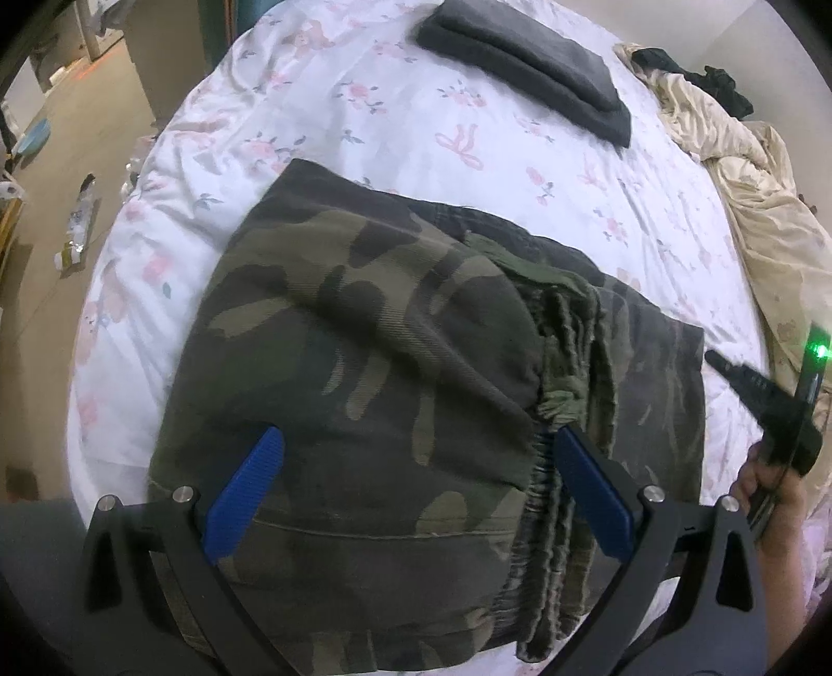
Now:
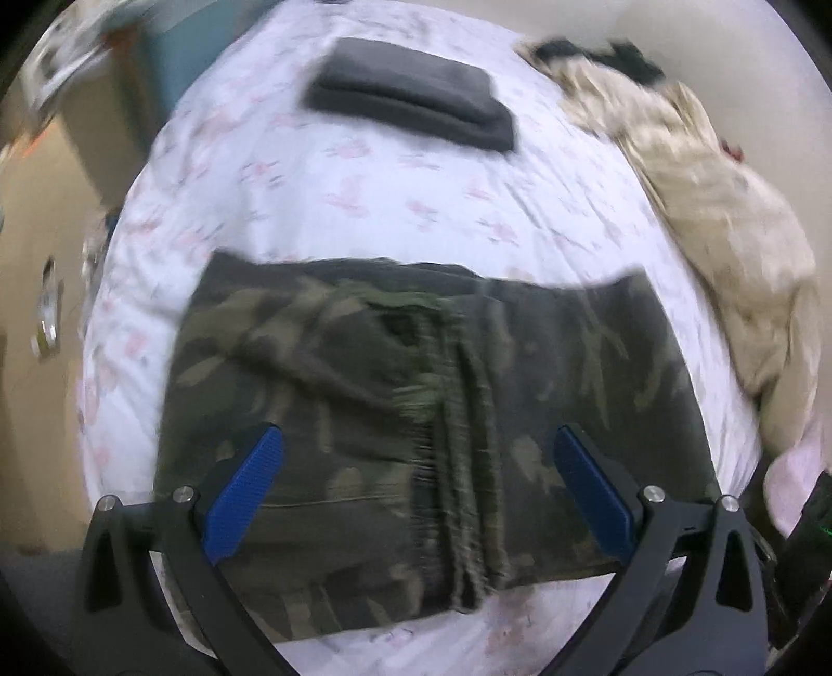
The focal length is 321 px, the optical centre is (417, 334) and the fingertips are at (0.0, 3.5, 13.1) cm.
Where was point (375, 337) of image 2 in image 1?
[517, 315]
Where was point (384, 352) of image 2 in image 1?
[525, 338]
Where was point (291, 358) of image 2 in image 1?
[399, 322]
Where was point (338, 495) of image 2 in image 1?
[432, 529]
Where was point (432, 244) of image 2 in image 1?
[549, 220]
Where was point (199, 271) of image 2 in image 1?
[264, 185]
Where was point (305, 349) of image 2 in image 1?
[421, 313]
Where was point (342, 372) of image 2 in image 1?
[465, 355]
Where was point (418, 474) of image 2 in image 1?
[529, 503]
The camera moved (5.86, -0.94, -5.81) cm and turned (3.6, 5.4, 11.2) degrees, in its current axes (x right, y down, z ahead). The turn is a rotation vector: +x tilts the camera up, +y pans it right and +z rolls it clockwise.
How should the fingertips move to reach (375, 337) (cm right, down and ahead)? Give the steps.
Match in image 1: (517, 315)
Lens distortion: small
Corrected for the turn = (517, 315) rotated by (-3.6, -5.4, -11.2) degrees = (481, 320)
Disparity in x = 481 - 375 = 106 px
Pixels from centre = 481 - 417 = 64 px
Depth = (focal length × move right - pixels from centre × move ahead) / disparity = (321 × 5.86 - 64 × (-5.81)) / 106 = (1881.06 - (-371.84)) / 106 = 2252.9 / 106 = 21.3 cm
Right of the camera = (x - centre x) × depth / focal length = (375 - 417) × 21.3 / 321 = -2.8 cm
Down from the camera = (y - centre y) × depth / focal length = (337 - 334) × 21.3 / 321 = 0.2 cm
From the fingertips = (right, down, depth) - fingertips = (-2.8, 0.2, 21.3) - (0.0, 3.5, 13.1) = (-2.8, -3.3, 8.2) cm
Between the fingers? no
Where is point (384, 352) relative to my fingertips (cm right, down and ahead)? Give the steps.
Match in image 1: (525, 338)
Lens distortion: small
Corrected for the turn = (525, 338) rotated by (-3.6, -5.4, -11.2) degrees = (493, 340)
Disparity in x = 493 - 384 = 109 px
Pixels from centre = 493 - 417 = 76 px
Depth = (focal length × move right - pixels from centre × move ahead) / disparity = (321 × 5.86 - 76 × (-5.81)) / 109 = (1881.06 - (-441.56)) / 109 = 2322.62 / 109 = 21.3 cm
Right of the camera = (x - centre x) × depth / focal length = (384 - 417) × 21.3 / 321 = -2.2 cm
Down from the camera = (y - centre y) × depth / focal length = (352 - 334) × 21.3 / 321 = 1.2 cm
From the fingertips = (right, down, depth) - fingertips = (-2.2, 1.2, 21.3) - (0.0, 3.5, 13.1) = (-2.2, -2.3, 8.2) cm
Between the fingers? no
